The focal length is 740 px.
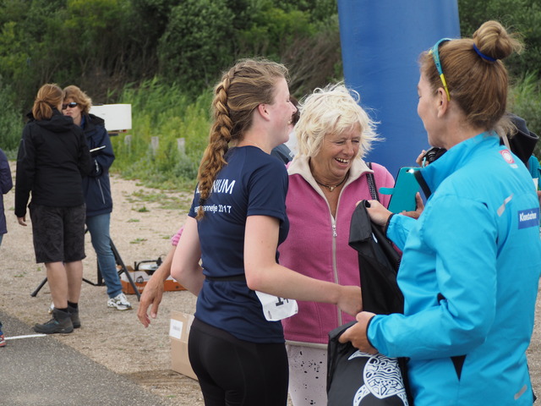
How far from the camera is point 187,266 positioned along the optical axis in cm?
281

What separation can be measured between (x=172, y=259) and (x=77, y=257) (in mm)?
3920

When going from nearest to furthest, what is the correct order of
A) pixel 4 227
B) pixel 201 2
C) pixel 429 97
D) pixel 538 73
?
1. pixel 429 97
2. pixel 4 227
3. pixel 538 73
4. pixel 201 2

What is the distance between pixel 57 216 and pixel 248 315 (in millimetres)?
4328

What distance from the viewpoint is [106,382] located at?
5.32m

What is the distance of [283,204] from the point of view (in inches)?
96.1

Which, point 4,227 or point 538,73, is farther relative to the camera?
point 538,73

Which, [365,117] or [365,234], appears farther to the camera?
[365,117]

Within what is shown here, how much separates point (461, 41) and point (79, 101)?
217 inches

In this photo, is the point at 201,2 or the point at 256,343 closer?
the point at 256,343

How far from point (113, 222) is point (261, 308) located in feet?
33.2

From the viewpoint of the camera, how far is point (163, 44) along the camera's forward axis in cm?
3058

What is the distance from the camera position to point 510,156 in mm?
1973

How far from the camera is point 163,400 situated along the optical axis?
491 cm

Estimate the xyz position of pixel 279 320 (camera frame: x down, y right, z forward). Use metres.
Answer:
(0.39, 0.03, 2.47)

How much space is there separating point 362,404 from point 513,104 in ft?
3.06

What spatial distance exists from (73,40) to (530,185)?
3140cm

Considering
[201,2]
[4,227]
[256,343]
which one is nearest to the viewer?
[256,343]

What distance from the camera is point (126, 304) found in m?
7.28

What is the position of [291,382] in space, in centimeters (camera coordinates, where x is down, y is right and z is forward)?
(75, 9, 310)

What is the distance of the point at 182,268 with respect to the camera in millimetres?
2807

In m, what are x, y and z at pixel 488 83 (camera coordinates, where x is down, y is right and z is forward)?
(-0.31, 0.56, 1.91)

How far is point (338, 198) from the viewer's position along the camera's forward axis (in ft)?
10.0
